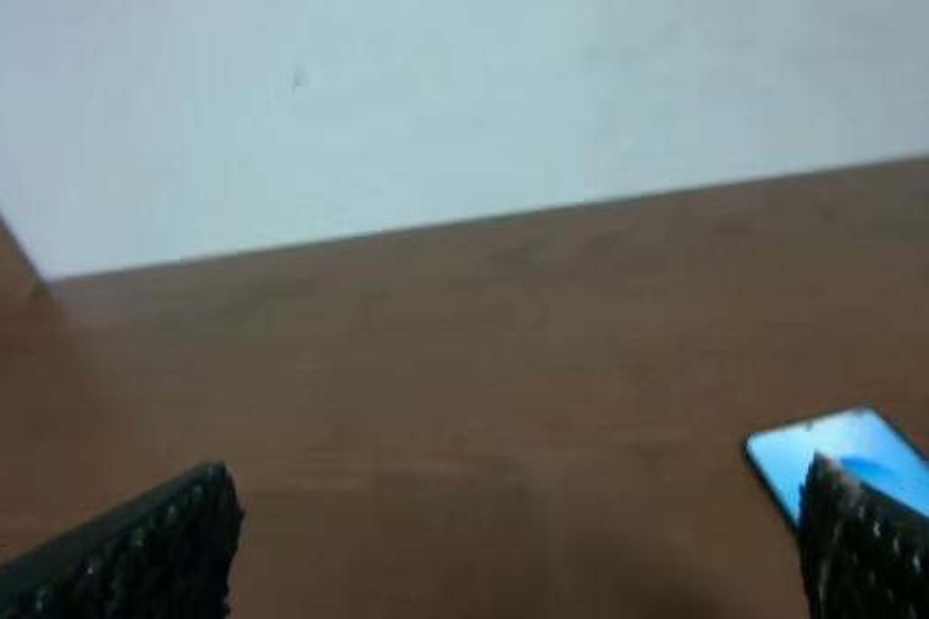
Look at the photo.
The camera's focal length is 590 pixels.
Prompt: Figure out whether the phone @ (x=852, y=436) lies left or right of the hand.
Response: Right.

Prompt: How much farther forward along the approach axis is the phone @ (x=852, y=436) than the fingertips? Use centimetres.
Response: Approx. 16.2 centimetres.

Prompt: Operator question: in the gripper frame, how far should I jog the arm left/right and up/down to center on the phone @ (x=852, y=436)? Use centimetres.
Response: Right: 16.3 centimetres, then down: 12.0 centimetres.

